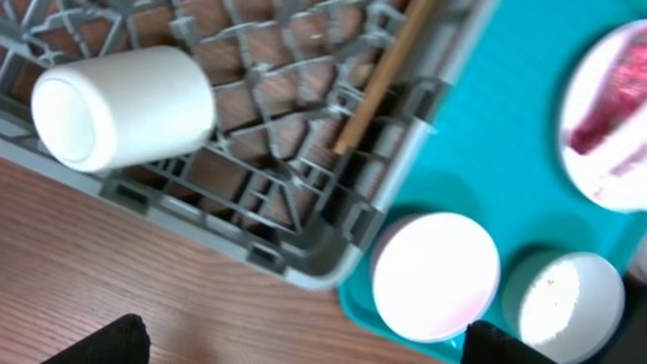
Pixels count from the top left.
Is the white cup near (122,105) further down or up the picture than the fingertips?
In the picture, the white cup near (122,105) appears further up.
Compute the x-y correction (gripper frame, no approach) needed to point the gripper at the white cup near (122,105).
Translate 0.100m to the left and 0.024m up.
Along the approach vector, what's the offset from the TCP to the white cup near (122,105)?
Around 0.140m forward.
